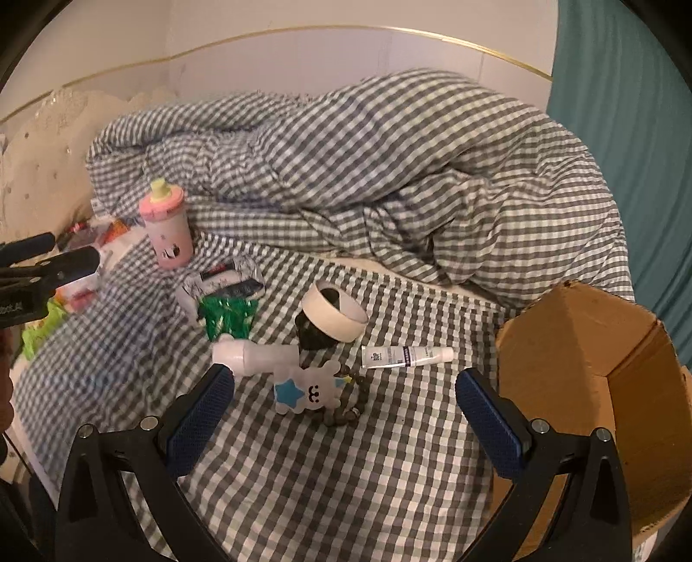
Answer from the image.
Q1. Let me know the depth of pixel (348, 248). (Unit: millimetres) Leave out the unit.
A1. 448

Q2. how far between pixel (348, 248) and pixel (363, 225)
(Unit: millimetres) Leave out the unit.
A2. 46

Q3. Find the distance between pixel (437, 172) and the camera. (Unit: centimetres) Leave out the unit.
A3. 33.5

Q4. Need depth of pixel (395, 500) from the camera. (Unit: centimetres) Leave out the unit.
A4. 19.4

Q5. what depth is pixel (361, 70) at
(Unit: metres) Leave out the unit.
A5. 0.874

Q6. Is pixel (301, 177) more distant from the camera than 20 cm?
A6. yes

